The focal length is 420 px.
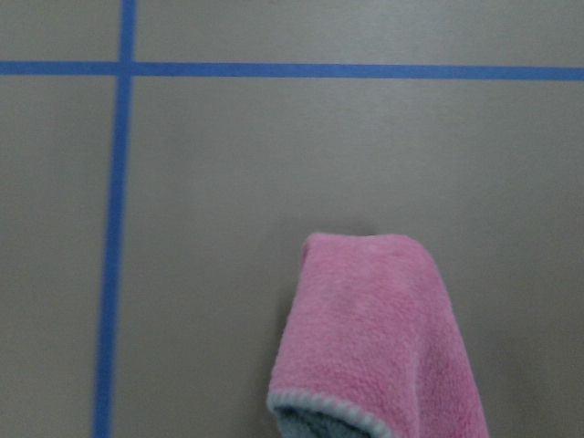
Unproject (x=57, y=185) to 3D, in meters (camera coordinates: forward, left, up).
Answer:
(0.268, 0.150, 0.020)

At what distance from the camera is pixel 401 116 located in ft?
0.913

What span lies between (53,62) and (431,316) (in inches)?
11.41

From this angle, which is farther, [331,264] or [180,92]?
[180,92]

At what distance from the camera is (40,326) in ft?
0.814

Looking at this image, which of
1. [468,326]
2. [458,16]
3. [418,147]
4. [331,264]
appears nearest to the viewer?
[331,264]

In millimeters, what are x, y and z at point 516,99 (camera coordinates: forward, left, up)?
(281, -149, 79)

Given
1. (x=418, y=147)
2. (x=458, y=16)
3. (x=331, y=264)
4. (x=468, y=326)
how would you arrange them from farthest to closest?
(x=458, y=16) → (x=418, y=147) → (x=468, y=326) → (x=331, y=264)

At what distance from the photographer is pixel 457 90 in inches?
11.13

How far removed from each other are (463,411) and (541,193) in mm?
145

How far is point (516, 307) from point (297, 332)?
0.472 feet

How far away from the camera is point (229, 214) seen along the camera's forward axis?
0.263 meters

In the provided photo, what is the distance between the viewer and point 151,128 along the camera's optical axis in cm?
27.7

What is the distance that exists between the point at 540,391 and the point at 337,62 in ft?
0.779

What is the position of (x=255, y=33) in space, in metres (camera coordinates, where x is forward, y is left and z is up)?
(0.294, 0.026, 0.128)

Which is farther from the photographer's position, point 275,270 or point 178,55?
point 178,55

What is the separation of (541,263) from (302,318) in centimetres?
16.0

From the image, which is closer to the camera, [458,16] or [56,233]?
[56,233]

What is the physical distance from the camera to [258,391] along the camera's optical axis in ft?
0.783

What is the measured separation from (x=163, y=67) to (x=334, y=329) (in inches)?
8.37

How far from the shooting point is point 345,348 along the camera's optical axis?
0.568 feet

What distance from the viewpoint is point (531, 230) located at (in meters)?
0.261

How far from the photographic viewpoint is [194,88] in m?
0.284
